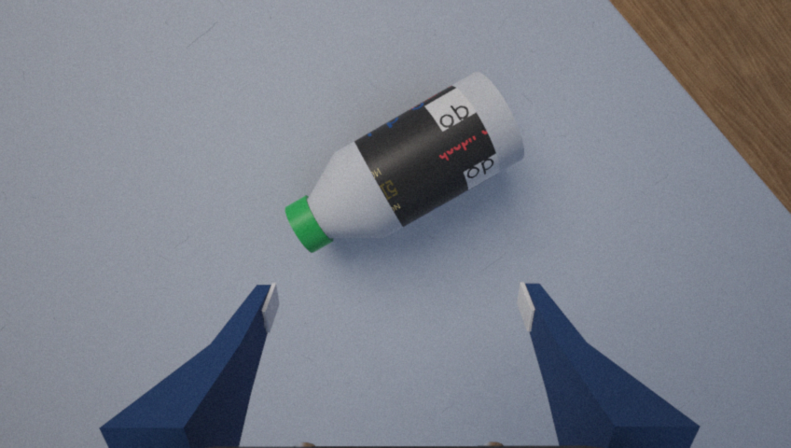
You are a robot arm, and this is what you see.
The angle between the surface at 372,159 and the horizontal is 43 degrees.
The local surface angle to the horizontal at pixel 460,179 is 29 degrees.
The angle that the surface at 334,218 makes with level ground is 30 degrees.
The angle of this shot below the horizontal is 70 degrees.
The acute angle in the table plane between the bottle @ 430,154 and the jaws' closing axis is 28 degrees.
